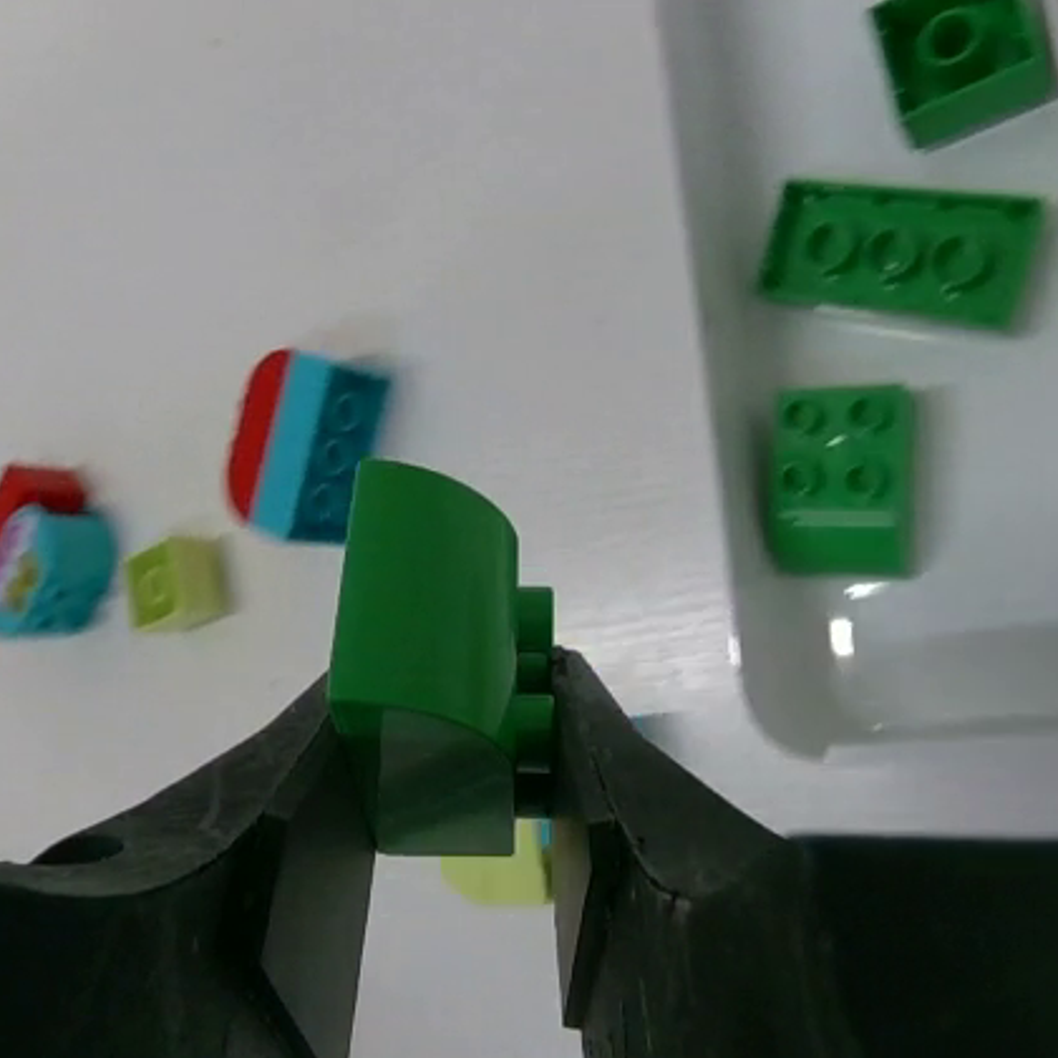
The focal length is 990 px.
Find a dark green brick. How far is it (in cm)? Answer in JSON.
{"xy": [419, 615], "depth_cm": 11.0}
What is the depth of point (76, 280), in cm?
46.0
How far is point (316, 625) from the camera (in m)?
0.36
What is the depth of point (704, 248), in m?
0.25
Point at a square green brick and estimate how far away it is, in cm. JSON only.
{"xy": [963, 44], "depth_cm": 23.5}
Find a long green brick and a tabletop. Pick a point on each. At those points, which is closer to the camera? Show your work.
Long green brick: pixel (903, 255), depth ≈ 24.7 cm
Tabletop: pixel (180, 200), depth ≈ 42.1 cm
Comparison: 24.7 < 42.1
Answer: long green brick
